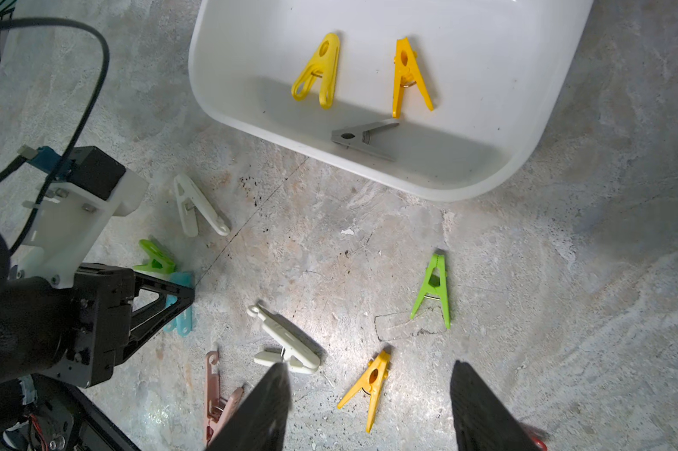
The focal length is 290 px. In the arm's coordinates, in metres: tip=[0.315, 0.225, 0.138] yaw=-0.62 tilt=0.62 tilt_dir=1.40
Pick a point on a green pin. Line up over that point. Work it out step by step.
Green pin: pixel (432, 290)
Going straight down, the gripper lands at: (414, 304)
Offset right in the image ~ 0.012 m
Offset up in the image ~ 0.010 m
Image right, in the arm's axes = (cos(yaw), sin(yaw)) = (cos(-0.62), sin(-0.62)) = (0.814, -0.581)
Image up, in the arm's axes = (-sin(yaw), cos(yaw)) = (0.581, 0.814)
Move = offset right * image right + offset up * image up = 0.012 * (0.814, -0.581) + 0.010 * (0.581, 0.814) = (0.016, 0.001) m
New position = tip + move = (0.315, 0.225) + (0.016, 0.001) = (0.331, 0.226) m
Distance to move = sqrt(0.016**2 + 0.001**2) = 0.016 m
Lined up before moving (within 0.02 m)? 0.016 < 0.02, so yes
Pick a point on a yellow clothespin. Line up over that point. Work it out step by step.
Yellow clothespin: pixel (320, 68)
Going straight down, the gripper lands at: (414, 304)
Offset right in the image ~ -0.077 m
Offset up in the image ~ 0.178 m
Image right, in the arm's axes = (cos(yaw), sin(yaw)) = (cos(-0.62), sin(-0.62)) = (0.814, -0.581)
Image up, in the arm's axes = (-sin(yaw), cos(yaw)) = (0.581, 0.814)
Move = offset right * image right + offset up * image up = -0.077 * (0.814, -0.581) + 0.178 * (0.581, 0.814) = (0.041, 0.190) m
New position = tip + move = (0.315, 0.225) + (0.041, 0.190) = (0.356, 0.415) m
Distance to move = sqrt(0.041**2 + 0.190**2) = 0.194 m
Lined up before moving (within 0.02 m)? 0.194 >= 0.02, so no
